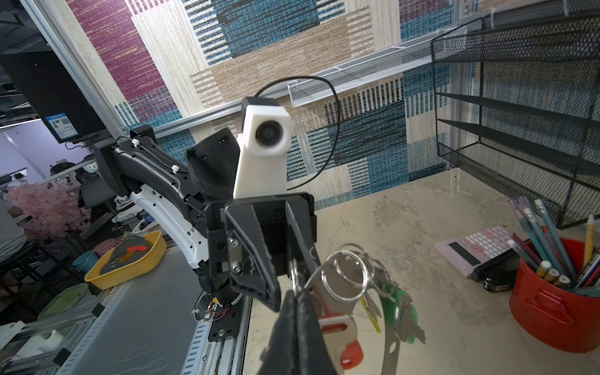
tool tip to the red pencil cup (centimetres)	39.8
